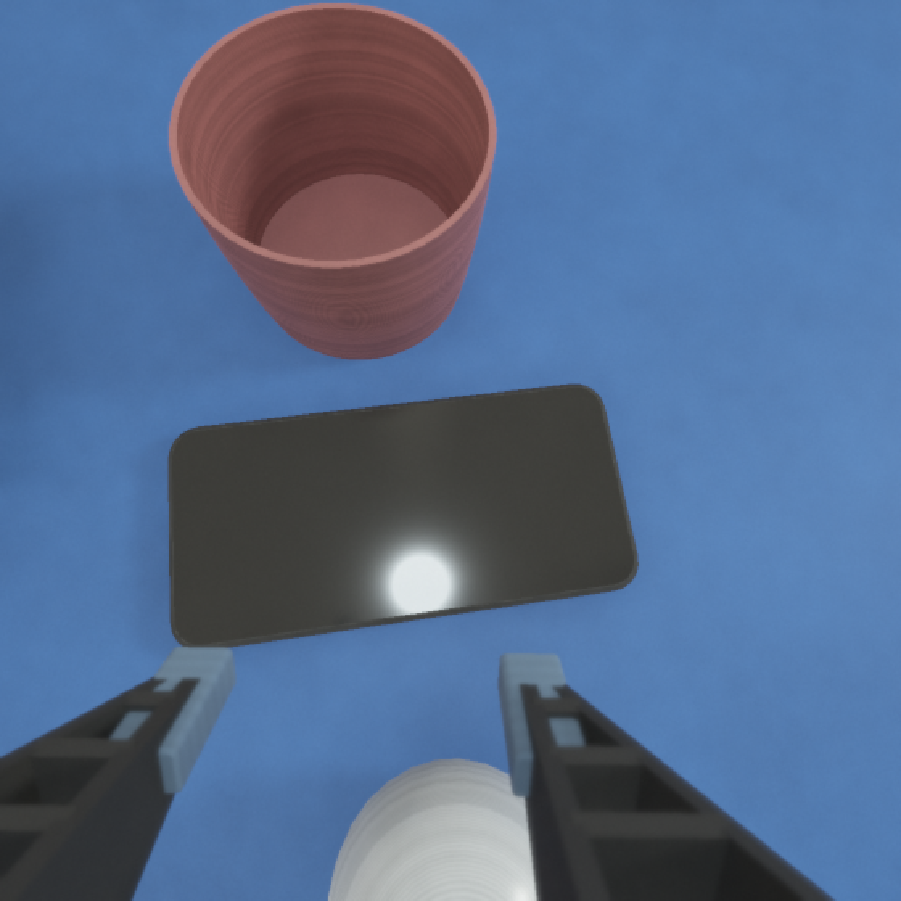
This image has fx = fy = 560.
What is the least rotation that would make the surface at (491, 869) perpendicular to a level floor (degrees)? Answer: 53
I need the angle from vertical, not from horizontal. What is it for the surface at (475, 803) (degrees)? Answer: 28
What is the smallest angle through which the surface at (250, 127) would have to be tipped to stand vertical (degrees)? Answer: 3
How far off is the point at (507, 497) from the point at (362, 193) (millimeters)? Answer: 124
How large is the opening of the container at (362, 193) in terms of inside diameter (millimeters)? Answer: 79
